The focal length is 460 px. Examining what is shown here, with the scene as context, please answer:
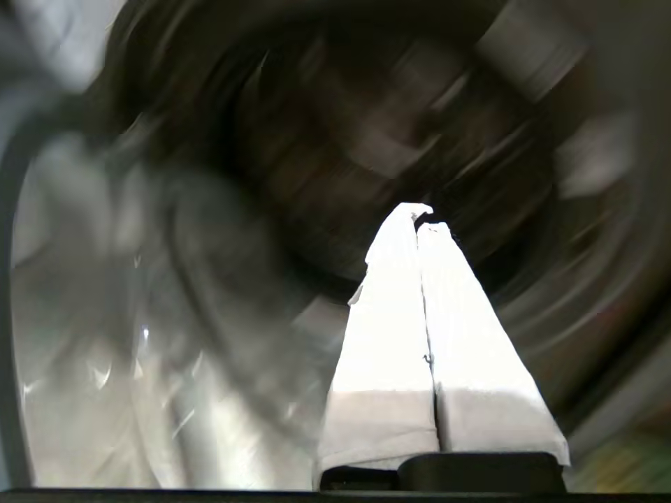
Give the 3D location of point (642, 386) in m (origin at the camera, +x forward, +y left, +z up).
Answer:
(0.555, -0.403, -0.178)

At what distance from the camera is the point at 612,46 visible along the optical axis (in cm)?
27.6

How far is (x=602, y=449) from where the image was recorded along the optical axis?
61.3cm

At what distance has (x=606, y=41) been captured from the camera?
0.275m

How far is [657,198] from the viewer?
1.156 feet

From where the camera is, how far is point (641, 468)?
618 mm

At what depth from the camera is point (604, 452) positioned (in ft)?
2.030

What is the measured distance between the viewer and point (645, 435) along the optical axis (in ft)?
1.930

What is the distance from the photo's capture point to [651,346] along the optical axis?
0.503m

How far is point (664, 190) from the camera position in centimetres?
34.5
